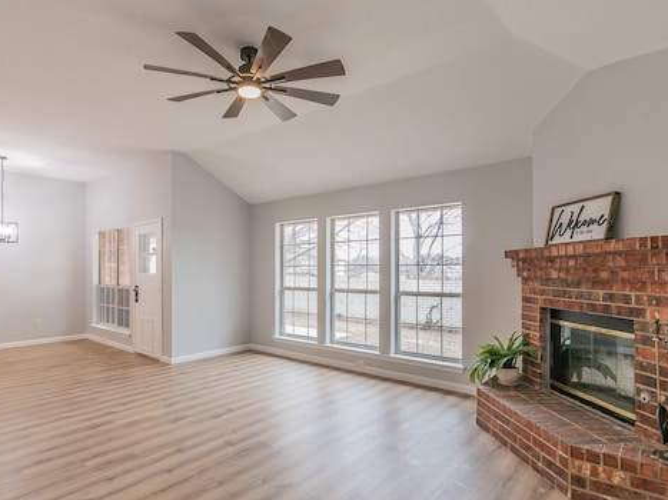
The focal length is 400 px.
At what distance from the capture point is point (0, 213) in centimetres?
654

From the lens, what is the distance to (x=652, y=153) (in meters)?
2.74

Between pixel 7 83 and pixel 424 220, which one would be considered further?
pixel 424 220

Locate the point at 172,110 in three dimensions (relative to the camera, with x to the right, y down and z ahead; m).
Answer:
(-1.69, -1.44, 4.16)

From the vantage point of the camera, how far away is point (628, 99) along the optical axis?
291 centimetres

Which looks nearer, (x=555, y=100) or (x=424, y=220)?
(x=555, y=100)

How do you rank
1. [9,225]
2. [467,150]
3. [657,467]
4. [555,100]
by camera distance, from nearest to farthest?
[657,467], [555,100], [467,150], [9,225]

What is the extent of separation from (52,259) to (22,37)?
5.57 metres

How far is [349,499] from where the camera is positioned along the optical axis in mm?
2349

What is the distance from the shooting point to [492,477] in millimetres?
2662

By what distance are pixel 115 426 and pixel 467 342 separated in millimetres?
3602

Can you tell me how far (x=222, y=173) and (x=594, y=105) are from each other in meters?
4.64

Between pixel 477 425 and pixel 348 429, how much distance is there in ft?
3.70

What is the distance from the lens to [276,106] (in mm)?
3237

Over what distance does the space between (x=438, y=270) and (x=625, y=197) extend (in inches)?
86.4

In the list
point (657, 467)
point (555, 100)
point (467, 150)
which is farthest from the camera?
point (467, 150)

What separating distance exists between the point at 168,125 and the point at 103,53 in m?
1.58

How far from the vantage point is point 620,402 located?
290 centimetres

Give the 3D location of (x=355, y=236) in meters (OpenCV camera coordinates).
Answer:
(0.28, -0.18, 5.68)

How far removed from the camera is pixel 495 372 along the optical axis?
3.69 m

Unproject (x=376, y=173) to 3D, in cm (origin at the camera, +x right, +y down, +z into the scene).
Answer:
(52, -94, 513)

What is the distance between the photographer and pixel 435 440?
10.5 feet

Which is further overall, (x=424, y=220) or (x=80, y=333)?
(x=80, y=333)
